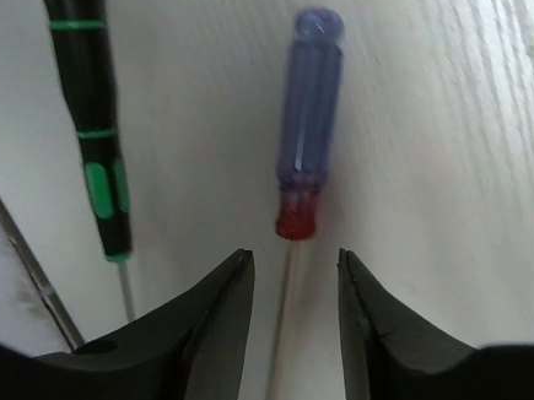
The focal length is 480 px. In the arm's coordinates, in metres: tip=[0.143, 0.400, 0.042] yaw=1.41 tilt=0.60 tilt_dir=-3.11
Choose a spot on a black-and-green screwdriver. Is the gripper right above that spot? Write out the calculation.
Black-and-green screwdriver: at (73, 0)
Going straight down, the gripper lands at: (302, 243)
Offset right in the image: about -0.070 m
Offset up in the image: about 0.078 m
Image right, in the arm's axes = (cos(yaw), sin(yaw)) = (cos(1.41), sin(1.41)) = (0.160, 0.987)
Image up, in the arm's axes = (-sin(yaw), cos(yaw)) = (-0.987, 0.160)
Move = offset right * image right + offset up * image up = -0.070 * (0.160, 0.987) + 0.078 * (-0.987, 0.160) = (-0.088, -0.057) m
New position = tip + move = (0.143, 0.400) + (-0.088, -0.057) = (0.055, 0.343) m
Length of the move = sqrt((-0.088)^2 + (-0.057)^2) = 0.105 m
Lined up (within 0.02 m)? 0.105 >= 0.02, so no
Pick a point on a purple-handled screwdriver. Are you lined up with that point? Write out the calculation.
Purple-handled screwdriver: at (316, 54)
Going straight down, the gripper lands at: (302, 243)
Offset right in the image: about 0.005 m
Offset up in the image: about 0.062 m
Image right, in the arm's axes = (cos(yaw), sin(yaw)) = (cos(1.41), sin(1.41)) = (0.160, 0.987)
Image up, in the arm's axes = (-sin(yaw), cos(yaw)) = (-0.987, 0.160)
Move = offset right * image right + offset up * image up = 0.005 * (0.160, 0.987) + 0.062 * (-0.987, 0.160) = (-0.060, 0.015) m
New position = tip + move = (0.143, 0.400) + (-0.060, 0.015) = (0.083, 0.415) m
Length of the move = sqrt((-0.060)^2 + 0.015^2) = 0.062 m
Lined up (within 0.02 m)? 0.062 >= 0.02, so no
